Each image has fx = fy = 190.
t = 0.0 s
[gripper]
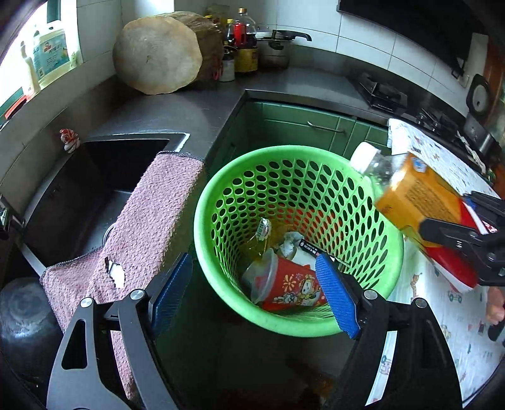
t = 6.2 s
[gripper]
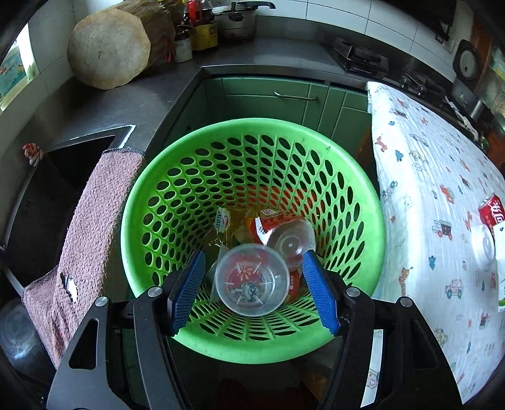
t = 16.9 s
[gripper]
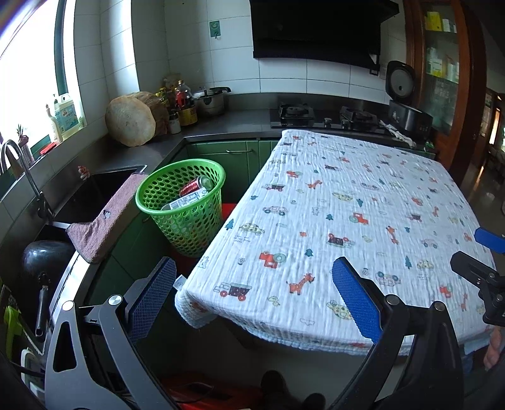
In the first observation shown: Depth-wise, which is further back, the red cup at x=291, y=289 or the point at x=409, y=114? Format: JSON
{"answer": "point at x=409, y=114"}
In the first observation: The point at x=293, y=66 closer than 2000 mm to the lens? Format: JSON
{"answer": true}
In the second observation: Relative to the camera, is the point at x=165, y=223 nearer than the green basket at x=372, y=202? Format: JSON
{"answer": false}
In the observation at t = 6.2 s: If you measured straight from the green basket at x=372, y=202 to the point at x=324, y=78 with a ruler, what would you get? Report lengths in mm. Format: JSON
{"answer_mm": 470}
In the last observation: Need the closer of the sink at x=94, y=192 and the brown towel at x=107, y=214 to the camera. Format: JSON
{"answer": "brown towel"}
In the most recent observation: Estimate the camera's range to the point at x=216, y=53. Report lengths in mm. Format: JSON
{"answer_mm": 1021}
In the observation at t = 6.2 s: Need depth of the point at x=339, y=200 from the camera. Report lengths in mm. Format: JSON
{"answer_mm": 232}
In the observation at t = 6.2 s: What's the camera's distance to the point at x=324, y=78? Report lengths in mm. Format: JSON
{"answer_mm": 463}
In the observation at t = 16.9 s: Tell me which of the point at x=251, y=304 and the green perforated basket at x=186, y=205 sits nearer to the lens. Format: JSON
{"answer": "point at x=251, y=304"}
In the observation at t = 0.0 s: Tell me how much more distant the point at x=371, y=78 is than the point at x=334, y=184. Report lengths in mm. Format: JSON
{"answer_mm": 344}
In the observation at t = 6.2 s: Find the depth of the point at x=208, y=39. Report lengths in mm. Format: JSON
{"answer_mm": 480}
